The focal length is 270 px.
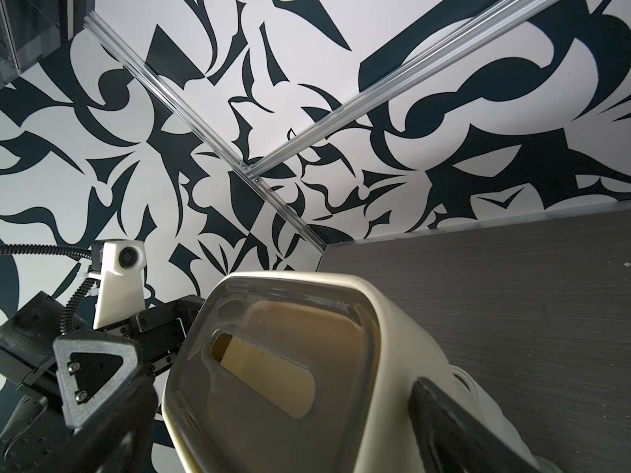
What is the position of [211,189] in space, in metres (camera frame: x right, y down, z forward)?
(-0.324, -0.135, 0.784)

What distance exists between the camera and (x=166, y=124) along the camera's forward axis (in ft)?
2.321

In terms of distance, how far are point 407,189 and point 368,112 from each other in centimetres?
22.9

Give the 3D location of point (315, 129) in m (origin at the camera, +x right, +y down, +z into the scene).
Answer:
(-0.004, -0.234, 0.625)

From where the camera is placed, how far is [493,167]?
0.603 m

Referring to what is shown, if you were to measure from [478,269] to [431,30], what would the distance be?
46.3 centimetres

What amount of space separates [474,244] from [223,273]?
0.676 meters

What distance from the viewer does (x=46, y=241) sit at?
49.6 cm

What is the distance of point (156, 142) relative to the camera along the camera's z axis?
26.85 inches

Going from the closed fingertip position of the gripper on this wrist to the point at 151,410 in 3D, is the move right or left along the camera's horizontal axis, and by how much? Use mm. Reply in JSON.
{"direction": "left", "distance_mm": 47}

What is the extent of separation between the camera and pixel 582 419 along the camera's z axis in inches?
16.93

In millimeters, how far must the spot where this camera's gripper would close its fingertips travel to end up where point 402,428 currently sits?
41

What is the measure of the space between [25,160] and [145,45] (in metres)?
0.369

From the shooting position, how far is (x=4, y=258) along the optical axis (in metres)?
0.446

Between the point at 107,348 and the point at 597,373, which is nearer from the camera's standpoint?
the point at 107,348

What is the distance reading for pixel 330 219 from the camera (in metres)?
0.941

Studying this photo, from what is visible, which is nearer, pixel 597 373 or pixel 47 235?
pixel 597 373

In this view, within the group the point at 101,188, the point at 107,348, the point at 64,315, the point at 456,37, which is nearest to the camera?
the point at 107,348

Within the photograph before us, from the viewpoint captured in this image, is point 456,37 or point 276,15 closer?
point 456,37

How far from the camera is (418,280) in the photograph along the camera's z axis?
0.727m

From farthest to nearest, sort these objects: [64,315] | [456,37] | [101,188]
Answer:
[101,188], [456,37], [64,315]

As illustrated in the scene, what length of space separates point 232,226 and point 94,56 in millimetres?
526

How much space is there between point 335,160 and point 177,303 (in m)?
0.552

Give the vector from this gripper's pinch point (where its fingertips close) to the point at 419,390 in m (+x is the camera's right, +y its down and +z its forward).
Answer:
(0.045, -0.003, -0.001)

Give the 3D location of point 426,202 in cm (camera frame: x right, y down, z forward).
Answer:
(28.5, -8.4, 73.8)

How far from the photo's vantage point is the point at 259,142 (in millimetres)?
754

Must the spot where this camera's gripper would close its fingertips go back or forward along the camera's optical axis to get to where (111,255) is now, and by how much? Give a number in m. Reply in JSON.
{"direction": "forward", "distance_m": 0.141}
